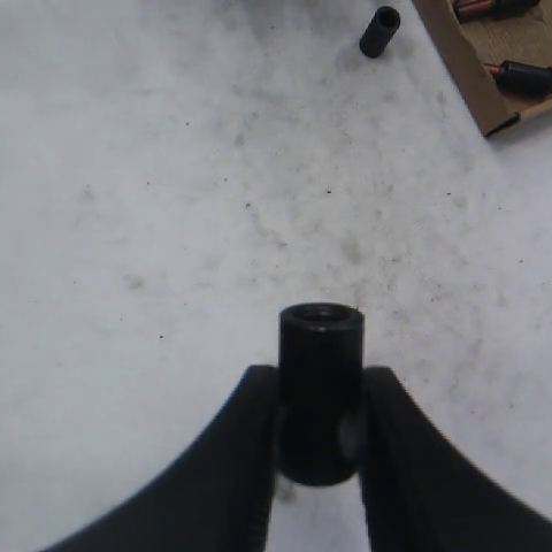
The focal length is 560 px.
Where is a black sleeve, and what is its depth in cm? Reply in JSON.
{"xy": [320, 368], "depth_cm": 10.9}
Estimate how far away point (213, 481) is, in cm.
7.4
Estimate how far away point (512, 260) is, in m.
0.391
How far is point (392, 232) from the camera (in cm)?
37.3
